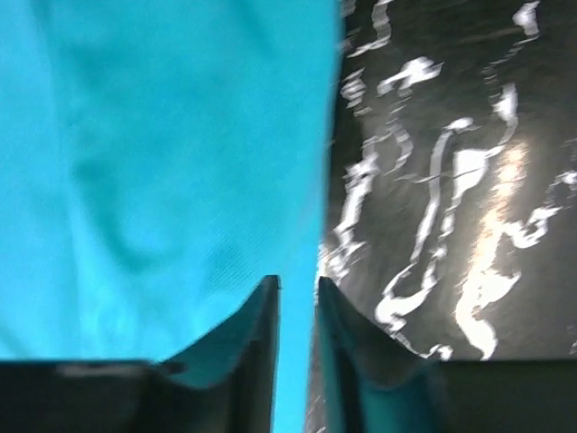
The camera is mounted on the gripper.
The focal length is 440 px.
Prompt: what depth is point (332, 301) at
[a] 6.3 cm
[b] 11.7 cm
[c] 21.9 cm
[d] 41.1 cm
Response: [b]

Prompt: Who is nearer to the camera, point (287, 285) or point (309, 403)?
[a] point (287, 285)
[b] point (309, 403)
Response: [a]

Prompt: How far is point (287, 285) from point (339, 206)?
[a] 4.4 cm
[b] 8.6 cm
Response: [a]

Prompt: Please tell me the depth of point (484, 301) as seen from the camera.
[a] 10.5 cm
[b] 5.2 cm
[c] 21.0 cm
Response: [c]

